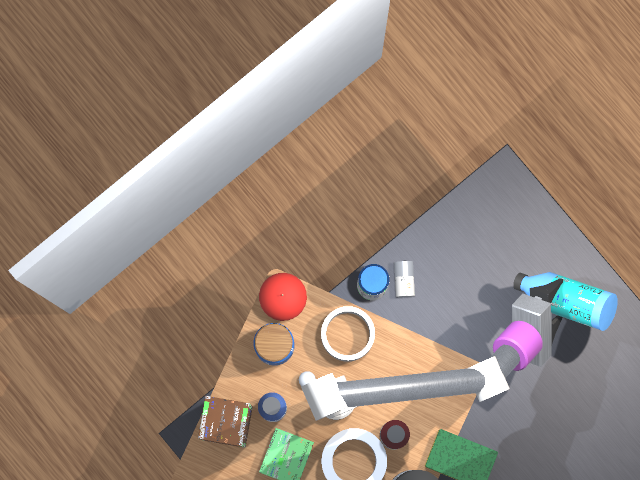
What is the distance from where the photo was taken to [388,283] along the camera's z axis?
4.00m

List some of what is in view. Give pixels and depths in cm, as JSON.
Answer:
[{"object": "jar", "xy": [274, 344], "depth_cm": 401.9}, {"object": "sponge", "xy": [460, 457], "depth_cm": 406.8}]

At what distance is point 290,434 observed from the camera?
13.381ft

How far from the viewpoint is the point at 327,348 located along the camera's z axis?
13.367 feet

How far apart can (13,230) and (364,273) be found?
103.0 cm

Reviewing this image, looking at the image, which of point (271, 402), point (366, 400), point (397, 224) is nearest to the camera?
point (366, 400)

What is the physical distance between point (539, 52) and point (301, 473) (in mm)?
1168

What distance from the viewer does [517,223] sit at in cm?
414.5

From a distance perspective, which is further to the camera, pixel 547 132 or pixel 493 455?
pixel 547 132

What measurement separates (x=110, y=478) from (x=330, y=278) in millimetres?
594

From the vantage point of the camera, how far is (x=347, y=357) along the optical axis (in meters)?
4.07

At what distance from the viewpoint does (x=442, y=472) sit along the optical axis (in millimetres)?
4065

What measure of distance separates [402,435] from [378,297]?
0.25 m

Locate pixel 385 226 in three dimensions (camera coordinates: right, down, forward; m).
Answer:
(0.132, -0.027, 4.760)

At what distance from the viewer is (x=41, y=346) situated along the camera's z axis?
4.74 m

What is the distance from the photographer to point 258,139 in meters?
4.53

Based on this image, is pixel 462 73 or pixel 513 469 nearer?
pixel 513 469

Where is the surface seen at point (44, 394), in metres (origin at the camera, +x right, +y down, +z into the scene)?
(-0.552, 0.309, 4.726)
